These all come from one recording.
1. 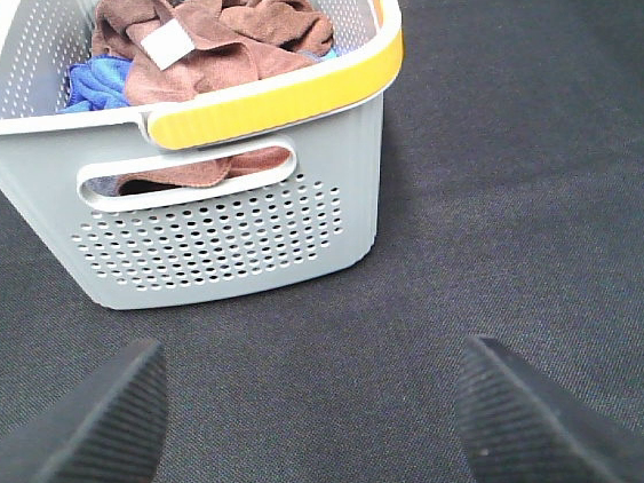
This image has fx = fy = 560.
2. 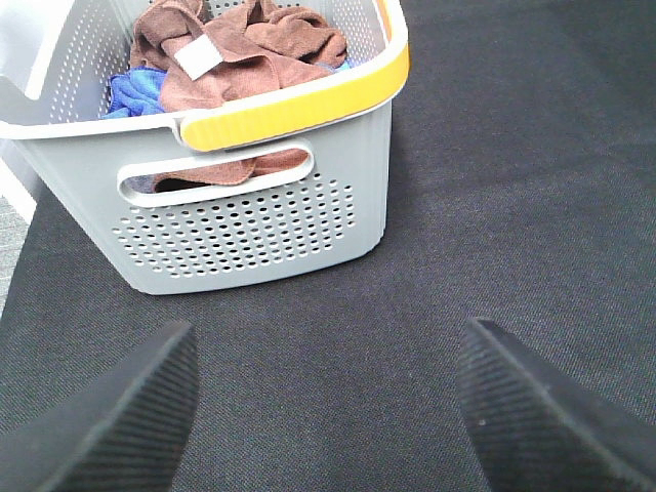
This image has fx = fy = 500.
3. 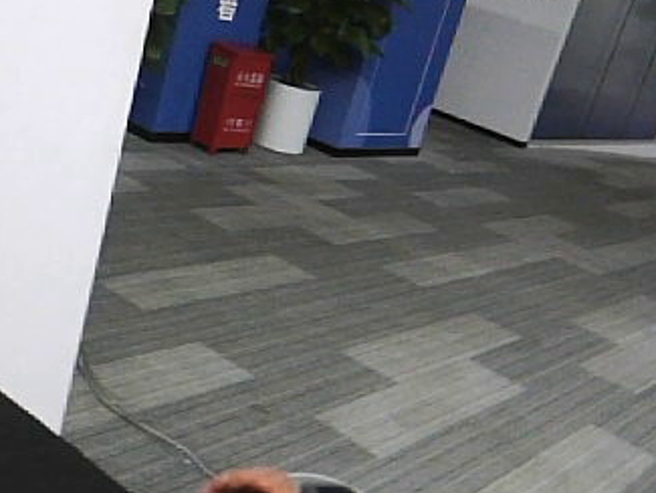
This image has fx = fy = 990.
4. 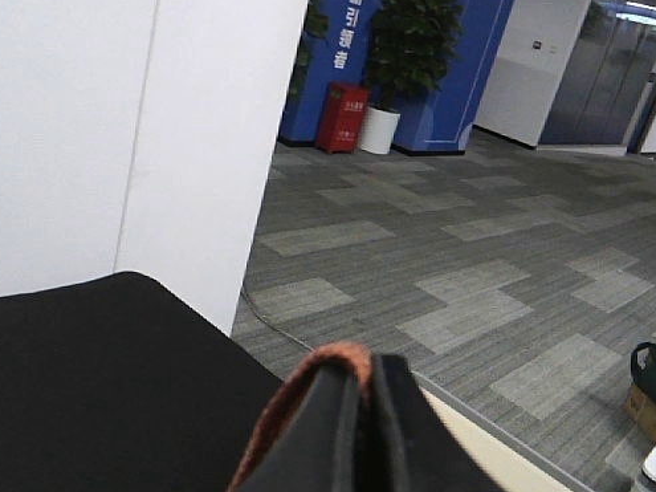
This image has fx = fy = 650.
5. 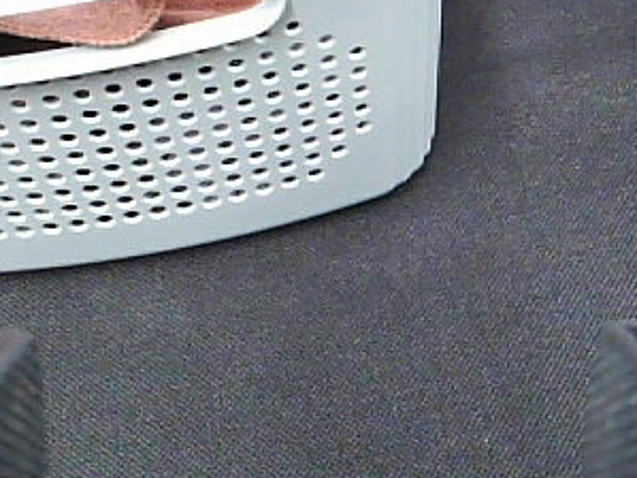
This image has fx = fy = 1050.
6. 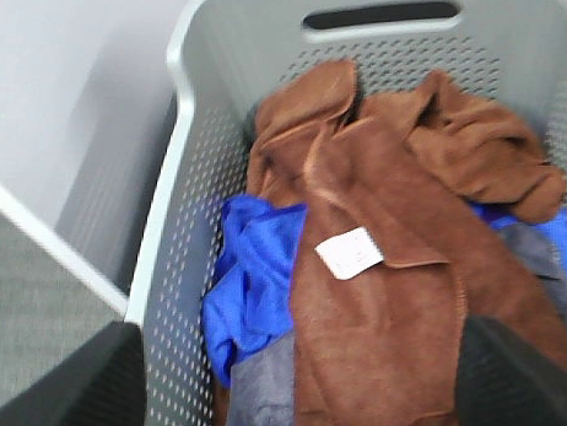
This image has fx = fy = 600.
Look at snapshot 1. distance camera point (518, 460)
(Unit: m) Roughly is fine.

approx. 0.09 metres

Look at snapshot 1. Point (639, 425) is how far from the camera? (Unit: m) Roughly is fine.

approx. 0.35 metres

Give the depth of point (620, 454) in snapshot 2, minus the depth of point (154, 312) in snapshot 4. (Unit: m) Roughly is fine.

-1.07 metres

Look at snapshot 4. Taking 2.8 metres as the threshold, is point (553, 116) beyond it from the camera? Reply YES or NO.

YES

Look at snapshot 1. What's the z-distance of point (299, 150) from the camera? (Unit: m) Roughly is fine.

approx. 0.32 metres

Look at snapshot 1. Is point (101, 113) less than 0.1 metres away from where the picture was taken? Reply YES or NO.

NO

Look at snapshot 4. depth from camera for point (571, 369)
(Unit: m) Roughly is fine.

approx. 2.81 metres

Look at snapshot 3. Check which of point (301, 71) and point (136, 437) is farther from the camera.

point (301, 71)

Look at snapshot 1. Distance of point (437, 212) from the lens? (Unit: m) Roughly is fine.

approx. 0.47 metres

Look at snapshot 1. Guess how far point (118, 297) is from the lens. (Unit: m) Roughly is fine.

approx. 0.41 metres

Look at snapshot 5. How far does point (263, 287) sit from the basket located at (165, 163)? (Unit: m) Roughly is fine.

approx. 0.07 metres

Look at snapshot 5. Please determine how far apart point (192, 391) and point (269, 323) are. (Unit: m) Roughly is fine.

approx. 0.04 metres

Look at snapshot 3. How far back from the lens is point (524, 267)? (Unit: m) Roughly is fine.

approx. 4.61 metres

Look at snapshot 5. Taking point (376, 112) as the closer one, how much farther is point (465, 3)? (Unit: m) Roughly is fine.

approx. 0.11 metres

